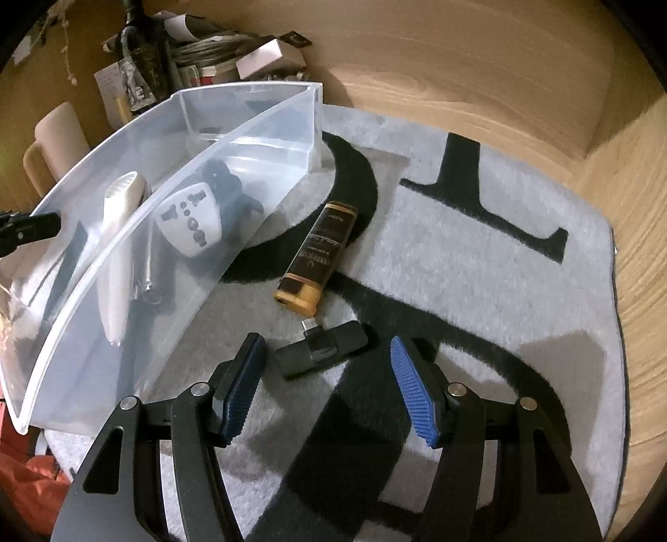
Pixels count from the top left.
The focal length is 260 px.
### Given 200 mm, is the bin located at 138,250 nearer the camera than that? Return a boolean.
true

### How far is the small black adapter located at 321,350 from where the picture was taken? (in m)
about 0.118 m

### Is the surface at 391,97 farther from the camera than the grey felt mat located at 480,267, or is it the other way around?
the surface at 391,97

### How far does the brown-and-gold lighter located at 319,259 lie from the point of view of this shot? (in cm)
about 14.3 cm

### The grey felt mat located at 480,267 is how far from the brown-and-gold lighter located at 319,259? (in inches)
about 4.2 in

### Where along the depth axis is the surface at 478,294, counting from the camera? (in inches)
about 5.5 in

